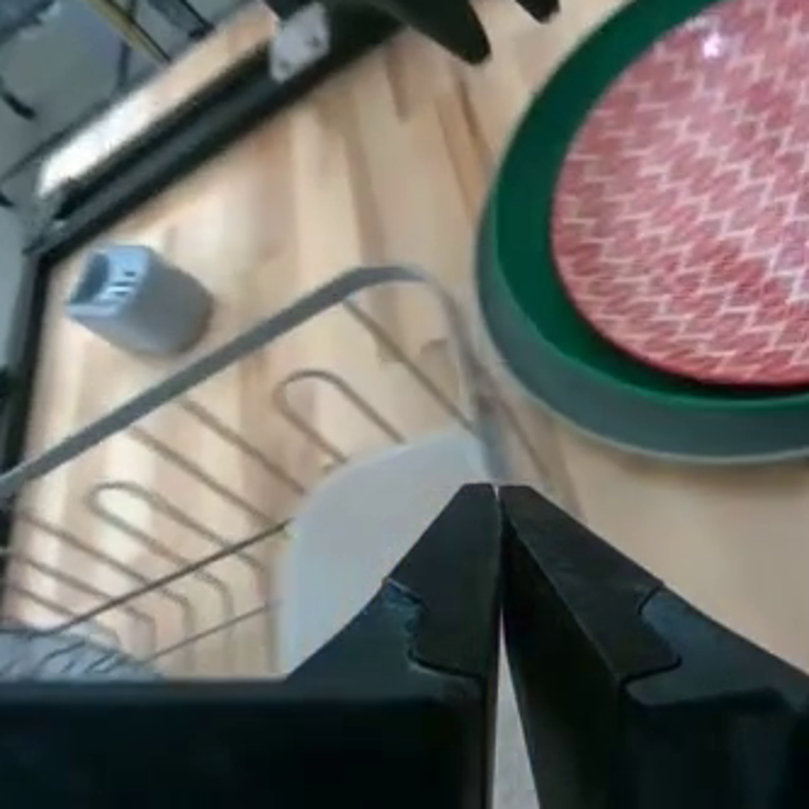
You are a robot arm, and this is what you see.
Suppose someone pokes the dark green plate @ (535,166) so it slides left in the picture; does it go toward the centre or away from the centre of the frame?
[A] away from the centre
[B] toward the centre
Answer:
B
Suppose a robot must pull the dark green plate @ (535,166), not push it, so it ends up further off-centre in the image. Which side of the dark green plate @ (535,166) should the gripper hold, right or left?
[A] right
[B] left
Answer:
A
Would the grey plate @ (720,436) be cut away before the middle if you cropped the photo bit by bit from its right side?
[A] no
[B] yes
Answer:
B
